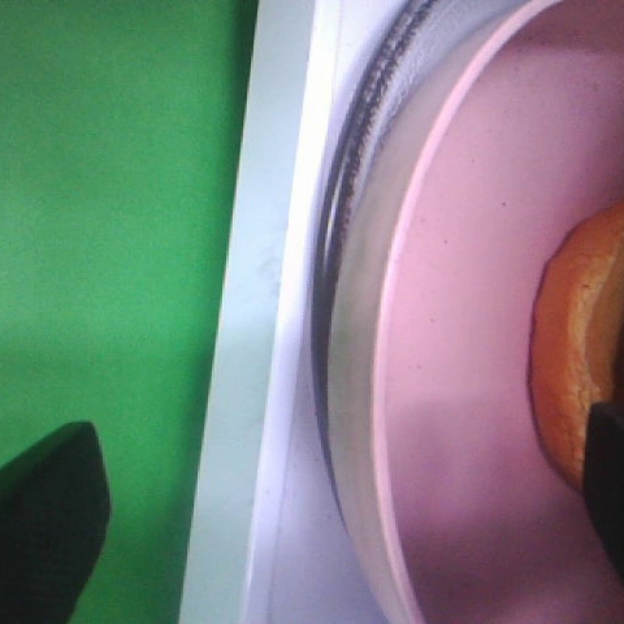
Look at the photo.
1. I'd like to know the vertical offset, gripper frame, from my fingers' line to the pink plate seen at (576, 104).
5.9 cm up
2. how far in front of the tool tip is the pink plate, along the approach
approximately 11.2 cm
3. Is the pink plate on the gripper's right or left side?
right
